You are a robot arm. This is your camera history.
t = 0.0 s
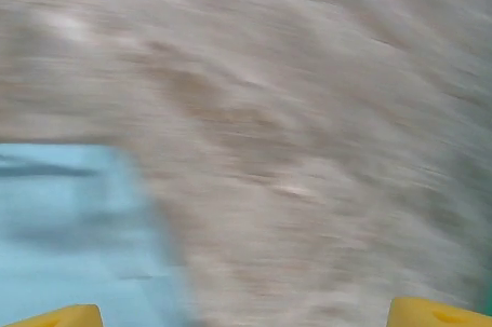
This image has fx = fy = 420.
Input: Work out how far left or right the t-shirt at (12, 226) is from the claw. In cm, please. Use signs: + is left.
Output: 11.6
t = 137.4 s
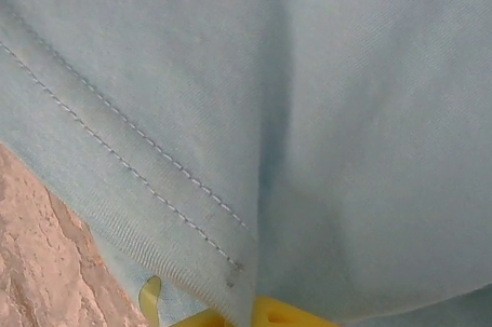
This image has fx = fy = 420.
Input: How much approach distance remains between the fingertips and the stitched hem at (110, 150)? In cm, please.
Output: 1.1
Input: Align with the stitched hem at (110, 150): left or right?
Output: left
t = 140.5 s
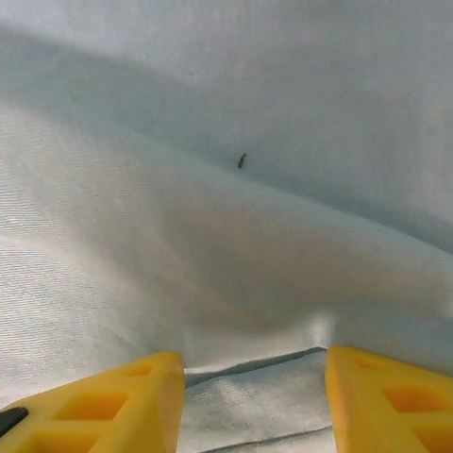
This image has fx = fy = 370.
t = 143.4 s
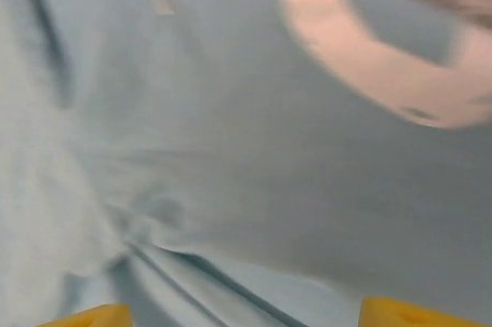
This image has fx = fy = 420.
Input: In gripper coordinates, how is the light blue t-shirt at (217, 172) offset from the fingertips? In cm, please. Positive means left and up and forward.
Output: [0.9, 0.0, 7.3]
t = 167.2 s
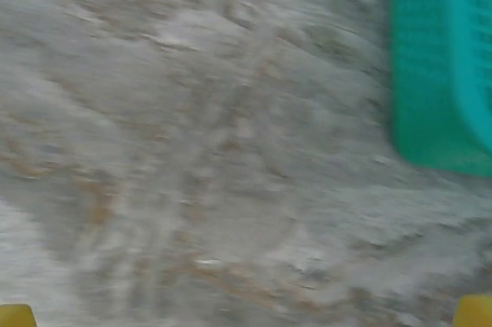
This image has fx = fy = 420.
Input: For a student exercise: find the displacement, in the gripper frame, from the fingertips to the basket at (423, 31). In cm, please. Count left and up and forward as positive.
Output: [-10.2, 3.7, 17.4]
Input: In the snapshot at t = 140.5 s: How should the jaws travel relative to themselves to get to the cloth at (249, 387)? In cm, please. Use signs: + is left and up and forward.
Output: [0.1, -1.6, 0.7]
